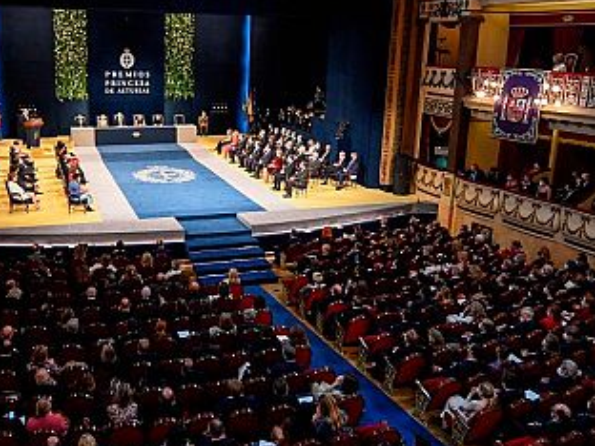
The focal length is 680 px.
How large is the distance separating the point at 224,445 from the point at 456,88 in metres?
15.8

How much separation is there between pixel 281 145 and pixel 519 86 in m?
8.49

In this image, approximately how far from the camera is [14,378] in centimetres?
936

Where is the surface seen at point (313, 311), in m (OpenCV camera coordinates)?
(0.27, 1.79, 14.18)

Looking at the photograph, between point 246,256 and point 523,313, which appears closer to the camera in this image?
point 523,313

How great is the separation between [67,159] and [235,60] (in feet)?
42.9

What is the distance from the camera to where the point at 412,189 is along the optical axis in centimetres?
2339

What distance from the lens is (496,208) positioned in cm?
2009

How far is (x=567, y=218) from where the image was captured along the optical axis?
1820 centimetres

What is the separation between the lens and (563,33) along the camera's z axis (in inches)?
825

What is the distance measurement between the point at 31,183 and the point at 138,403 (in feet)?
39.3

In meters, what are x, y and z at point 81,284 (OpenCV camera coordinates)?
(-4.36, 1.23, 13.32)

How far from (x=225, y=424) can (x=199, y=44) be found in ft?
82.2

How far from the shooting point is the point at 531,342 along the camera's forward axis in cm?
1192

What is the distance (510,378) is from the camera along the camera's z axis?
1064 cm

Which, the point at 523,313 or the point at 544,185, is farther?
the point at 544,185

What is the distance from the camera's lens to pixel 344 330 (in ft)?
42.4

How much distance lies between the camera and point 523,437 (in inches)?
378

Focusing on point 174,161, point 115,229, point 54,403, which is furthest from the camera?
point 174,161

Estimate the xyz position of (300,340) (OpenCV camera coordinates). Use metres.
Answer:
(0.00, 1.97, 11.81)

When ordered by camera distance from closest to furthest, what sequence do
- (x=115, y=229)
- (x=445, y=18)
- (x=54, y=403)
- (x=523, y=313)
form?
(x=54, y=403) → (x=523, y=313) → (x=115, y=229) → (x=445, y=18)

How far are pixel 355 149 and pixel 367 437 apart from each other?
16.9 metres

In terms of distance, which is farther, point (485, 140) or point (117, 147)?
point (117, 147)
